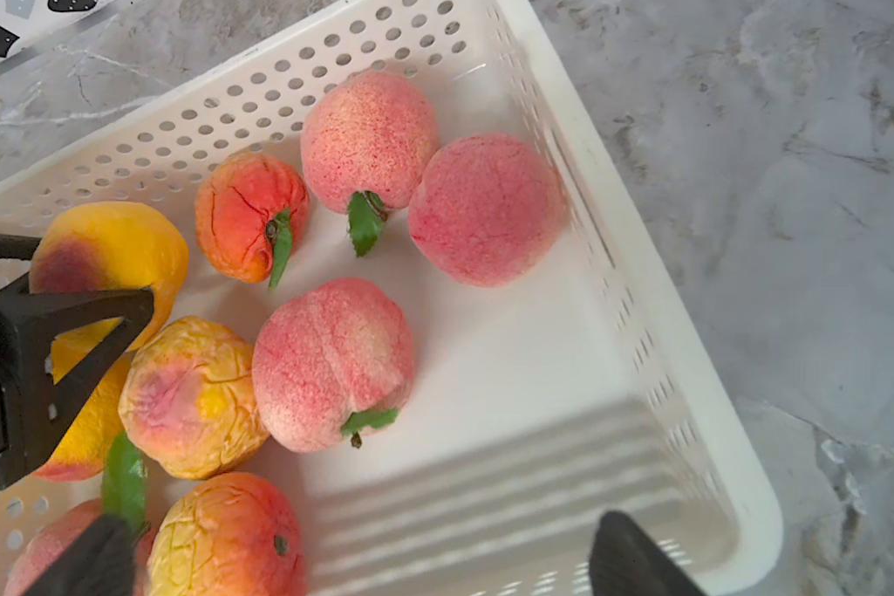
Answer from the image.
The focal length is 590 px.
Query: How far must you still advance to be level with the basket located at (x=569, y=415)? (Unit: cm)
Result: 13.5
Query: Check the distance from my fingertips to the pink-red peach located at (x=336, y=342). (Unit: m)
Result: 0.151
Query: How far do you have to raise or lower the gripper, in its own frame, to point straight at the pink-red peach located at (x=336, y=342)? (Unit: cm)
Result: down: 6.8
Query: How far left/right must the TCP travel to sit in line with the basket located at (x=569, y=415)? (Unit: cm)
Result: right: 9.1
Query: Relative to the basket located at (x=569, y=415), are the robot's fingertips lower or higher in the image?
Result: Lower.
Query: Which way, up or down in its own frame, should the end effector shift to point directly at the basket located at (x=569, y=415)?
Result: down
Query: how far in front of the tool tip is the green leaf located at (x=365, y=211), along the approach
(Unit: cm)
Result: 20.7
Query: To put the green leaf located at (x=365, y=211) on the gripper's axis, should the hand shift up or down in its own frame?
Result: down
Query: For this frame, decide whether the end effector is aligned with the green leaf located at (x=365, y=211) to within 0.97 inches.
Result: No.
